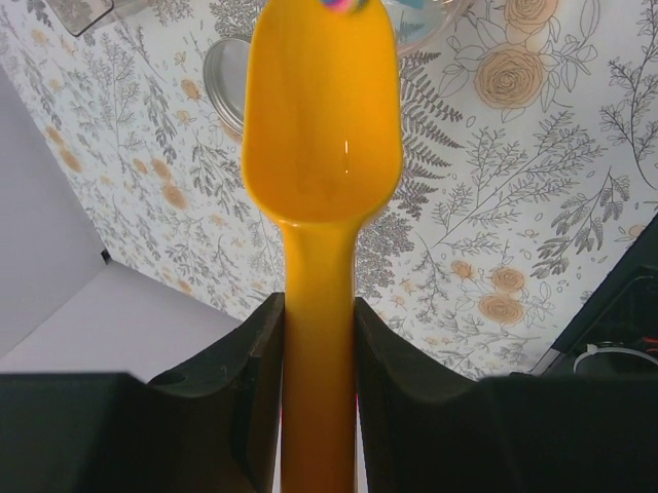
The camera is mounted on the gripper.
From the camera, how far is point (33, 296)?
[A] 238.4 cm
[B] 69.2 cm
[C] 128.4 cm
[D] 37.3 cm

B

Tell me the distance from the viewpoint to point (334, 196).
[A] 50.4 cm
[B] 26.8 cm
[C] 14.2 cm

C

Depth estimate for point (570, 325), please.
[A] 69.9 cm
[B] 9.0 cm
[C] 17.8 cm
[D] 35.3 cm

D

What is the direct line distance between point (431, 142) and point (33, 296)?
[A] 21.7 cm
[B] 71.9 cm
[C] 39.5 cm

B

How far is point (334, 196) located from point (293, 133)?
[A] 3.4 cm
[B] 4.8 cm

A

Which is the more distant of point (431, 142) and point (293, 133)?
[A] point (293, 133)
[B] point (431, 142)

B

Camera-to-point (434, 141) range?
[A] 14.3 cm
[B] 131.6 cm
[C] 29.9 cm
[D] 62.7 cm

C

